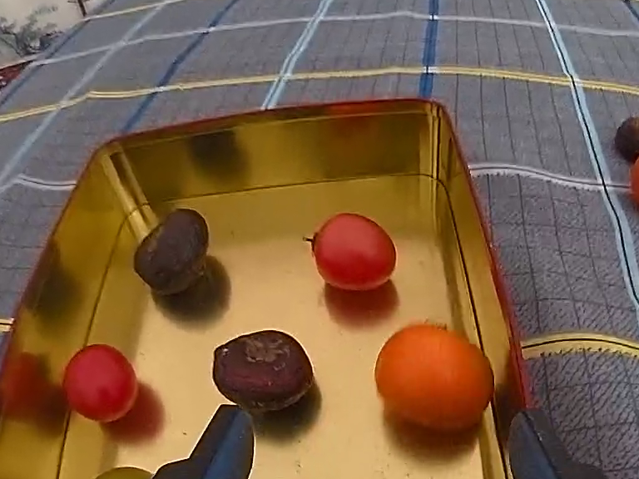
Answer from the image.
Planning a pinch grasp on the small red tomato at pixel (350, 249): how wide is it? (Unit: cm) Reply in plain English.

The width of the small red tomato at pixel (350, 249) is 3.3 cm.

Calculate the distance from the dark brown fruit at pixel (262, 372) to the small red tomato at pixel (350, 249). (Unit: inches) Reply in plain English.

Taking depth into account, the dark brown fruit at pixel (262, 372) and the small red tomato at pixel (350, 249) are 2.4 in apart.

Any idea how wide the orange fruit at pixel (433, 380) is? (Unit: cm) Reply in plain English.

Edge to edge, the orange fruit at pixel (433, 380) spans 3.9 cm.

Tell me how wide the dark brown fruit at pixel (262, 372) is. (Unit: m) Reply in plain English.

The real width of the dark brown fruit at pixel (262, 372) is roughly 0.034 m.

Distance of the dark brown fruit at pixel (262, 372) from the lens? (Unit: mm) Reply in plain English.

From the lens, the dark brown fruit at pixel (262, 372) is about 170 mm away.

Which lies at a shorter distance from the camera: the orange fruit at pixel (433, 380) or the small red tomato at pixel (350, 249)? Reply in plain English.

In the depth comparison of the orange fruit at pixel (433, 380) and the small red tomato at pixel (350, 249), the closer one is the orange fruit.

